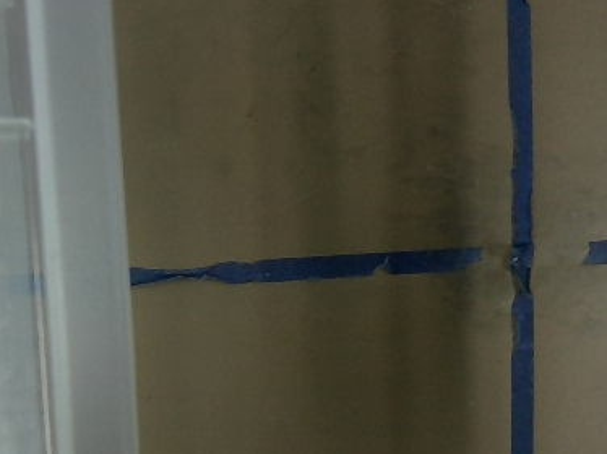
* **point column 463, row 133 z distance from camera:** 32 cm
* **distance from camera to point column 450, row 273:** 33 cm
* **point column 349, row 218 observed depth:** 32 cm
* **point column 477, row 0 ↔ point column 229, row 206 distance:** 13 cm
* **point column 171, row 364 distance from point column 450, row 273:** 13 cm
* **point column 477, row 0 distance from lens:** 32 cm
* **direct distance point column 463, row 133–point column 80, row 209:** 17 cm
